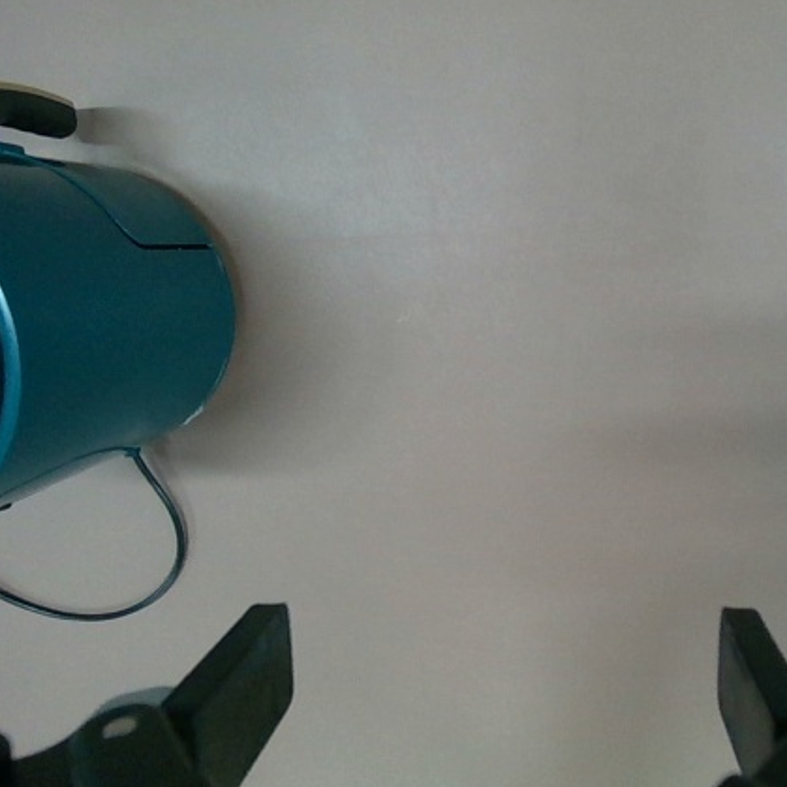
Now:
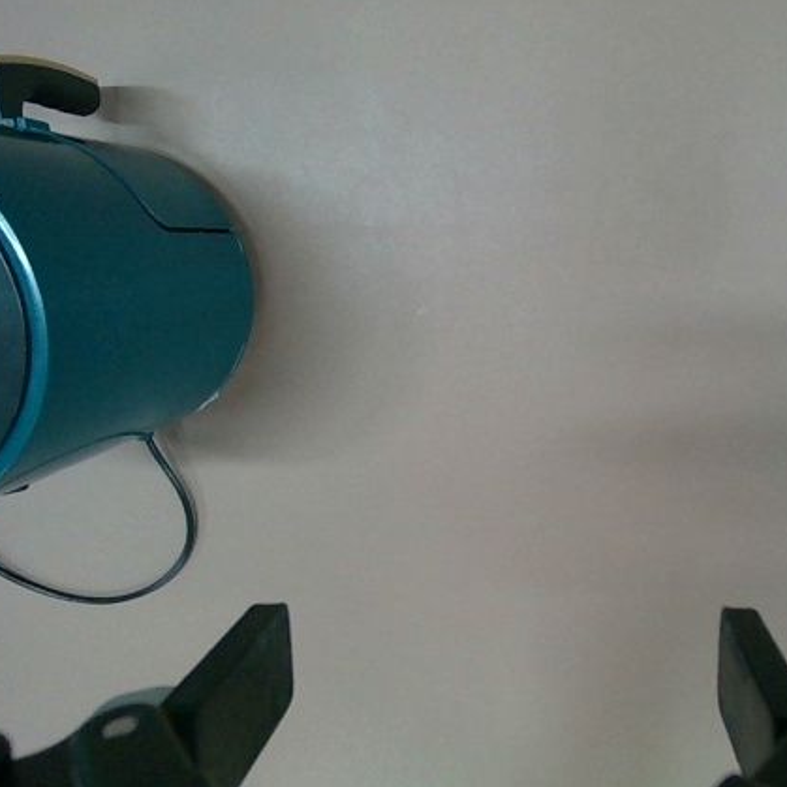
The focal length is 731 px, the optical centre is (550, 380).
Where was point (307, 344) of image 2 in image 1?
[289, 356]
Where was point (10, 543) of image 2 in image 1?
[3, 563]
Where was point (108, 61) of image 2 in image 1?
[82, 83]
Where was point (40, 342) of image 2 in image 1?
[13, 362]
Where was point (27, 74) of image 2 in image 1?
[0, 99]
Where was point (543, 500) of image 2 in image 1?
[530, 503]
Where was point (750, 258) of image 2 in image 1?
[726, 255]
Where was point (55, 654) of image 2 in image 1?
[51, 672]
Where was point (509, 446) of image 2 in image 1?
[494, 450]
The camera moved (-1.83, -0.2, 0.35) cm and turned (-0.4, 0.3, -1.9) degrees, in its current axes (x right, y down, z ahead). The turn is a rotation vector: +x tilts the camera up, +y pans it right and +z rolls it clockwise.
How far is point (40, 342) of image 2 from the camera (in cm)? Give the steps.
Same point in image 1: (13, 362)
Lens distortion: small
Corrected for the turn = (13, 362) rotated by (0.4, -0.3, 1.9) degrees = (8, 339)
Shift in x = 8 − 40 = -32 px
Pixels from centre = 8 − 550 = -542 px
Depth = (focal length × move right − pixels from centre × move ahead) / shift = (731 × (-1.83) − (-542) × 0.35) / (-32) = (-1337.73 − (-189.7)) / (-32) = -1148.03 / (-32) = 35.9 cm
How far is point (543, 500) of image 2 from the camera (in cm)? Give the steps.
Same point in image 1: (530, 503)
Lens distortion: small
Corrected for the turn = (530, 503) rotated by (0.4, -0.3, 1.9) degrees = (522, 497)
Shift in x = 522 − 543 = -21 px
Pixels from centre = 522 − 550 = -28 px
Depth = (focal length × move right − pixels from centre × move ahead) / shift = (731 × (-1.83) − (-28) × 0.35) / (-21) = (-1337.73 − (-9.8)) / (-21) = -1327.93 / (-21) = 63.2 cm
